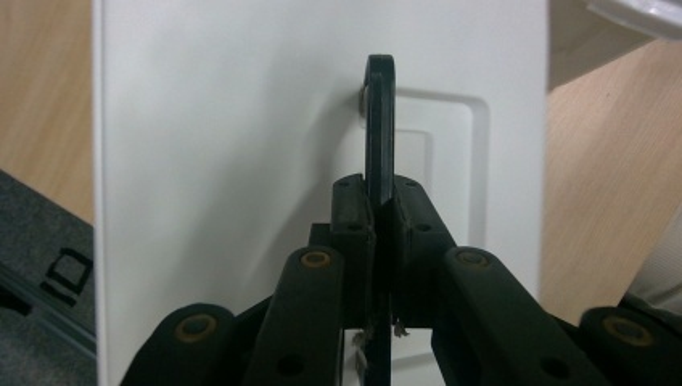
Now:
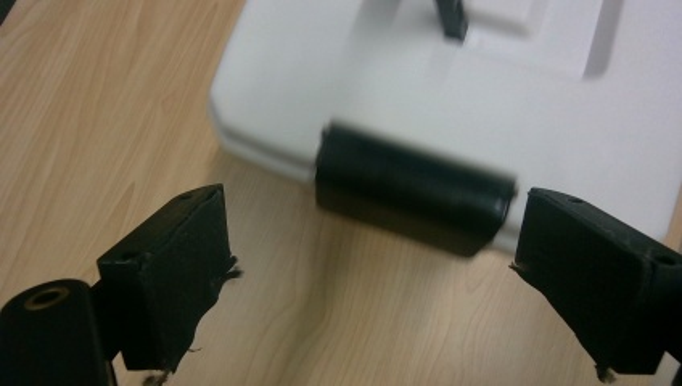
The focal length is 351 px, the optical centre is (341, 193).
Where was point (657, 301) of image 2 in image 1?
on the gripper
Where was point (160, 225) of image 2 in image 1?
on the gripper
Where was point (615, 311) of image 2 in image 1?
on the gripper
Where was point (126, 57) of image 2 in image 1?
out of view
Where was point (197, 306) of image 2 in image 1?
on the gripper
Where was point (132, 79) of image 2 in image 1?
out of view
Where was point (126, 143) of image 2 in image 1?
out of view
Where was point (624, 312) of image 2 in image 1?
on the gripper
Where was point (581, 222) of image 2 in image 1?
on the gripper
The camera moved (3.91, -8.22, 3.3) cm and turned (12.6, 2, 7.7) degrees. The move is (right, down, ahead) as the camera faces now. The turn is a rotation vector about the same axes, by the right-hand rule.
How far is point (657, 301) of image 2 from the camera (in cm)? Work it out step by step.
Same point in image 1: it moves with the camera, so can't triangulate
Depth by eye ≈ 6.1 cm
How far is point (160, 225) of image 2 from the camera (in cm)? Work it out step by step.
Same point in image 1: it moves with the camera, so can't triangulate
Depth by eye ≈ 7.3 cm
